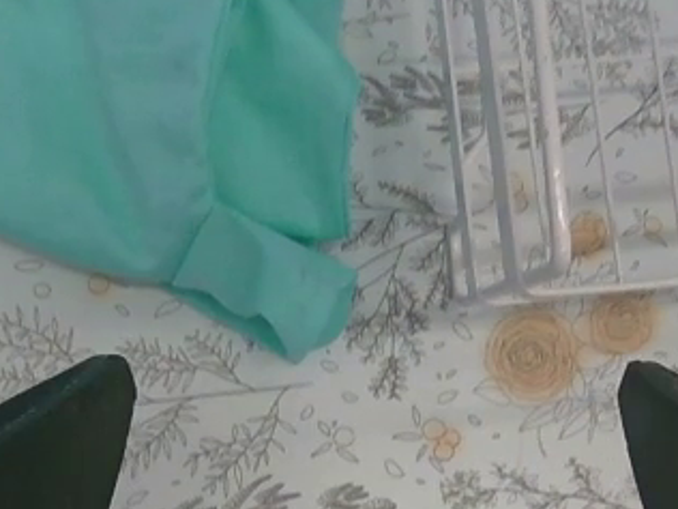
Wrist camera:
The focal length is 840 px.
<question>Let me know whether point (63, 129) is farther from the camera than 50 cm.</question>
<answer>Nope</answer>
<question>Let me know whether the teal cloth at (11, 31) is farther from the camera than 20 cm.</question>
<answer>Yep</answer>
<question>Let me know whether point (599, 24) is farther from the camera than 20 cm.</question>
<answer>Yep</answer>
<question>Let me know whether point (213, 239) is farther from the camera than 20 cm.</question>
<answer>Yep</answer>
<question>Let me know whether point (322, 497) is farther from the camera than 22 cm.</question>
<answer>Yep</answer>
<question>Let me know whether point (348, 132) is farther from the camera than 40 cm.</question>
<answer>Nope</answer>
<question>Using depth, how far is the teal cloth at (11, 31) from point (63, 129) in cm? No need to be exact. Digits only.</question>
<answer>4</answer>
